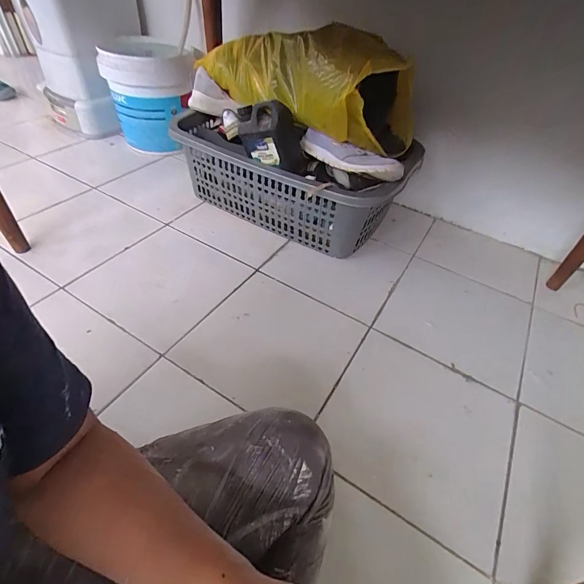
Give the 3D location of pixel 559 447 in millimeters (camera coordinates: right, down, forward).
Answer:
(459, 266, 592)

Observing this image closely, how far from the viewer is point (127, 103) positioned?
1.061m

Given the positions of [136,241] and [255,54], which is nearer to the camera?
[255,54]

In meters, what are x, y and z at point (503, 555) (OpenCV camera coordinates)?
(0.297, 0.369, 0.489)

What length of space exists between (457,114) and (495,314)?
454 millimetres

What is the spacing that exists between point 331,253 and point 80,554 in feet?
2.304

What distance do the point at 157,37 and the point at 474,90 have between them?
0.996m

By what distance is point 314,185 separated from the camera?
717mm

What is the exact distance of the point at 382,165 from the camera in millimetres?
665

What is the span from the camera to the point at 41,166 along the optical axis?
1046mm

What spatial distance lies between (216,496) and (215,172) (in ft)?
2.411

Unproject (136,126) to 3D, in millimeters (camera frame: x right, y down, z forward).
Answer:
(-504, -539, 1108)

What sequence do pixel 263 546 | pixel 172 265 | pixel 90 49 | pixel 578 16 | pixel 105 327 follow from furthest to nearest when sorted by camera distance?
pixel 90 49
pixel 172 265
pixel 105 327
pixel 578 16
pixel 263 546

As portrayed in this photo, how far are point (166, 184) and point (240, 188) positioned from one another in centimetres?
48.3

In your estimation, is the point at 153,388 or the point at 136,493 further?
the point at 153,388

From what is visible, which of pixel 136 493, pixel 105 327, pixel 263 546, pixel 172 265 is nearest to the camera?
pixel 136 493

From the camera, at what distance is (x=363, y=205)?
0.710m

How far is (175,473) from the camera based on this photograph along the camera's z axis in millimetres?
376

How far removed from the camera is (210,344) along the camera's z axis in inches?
26.42

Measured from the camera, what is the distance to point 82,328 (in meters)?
0.672

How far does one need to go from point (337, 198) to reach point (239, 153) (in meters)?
0.258

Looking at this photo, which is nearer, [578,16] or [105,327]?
[578,16]

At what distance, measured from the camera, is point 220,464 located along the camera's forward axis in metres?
0.382
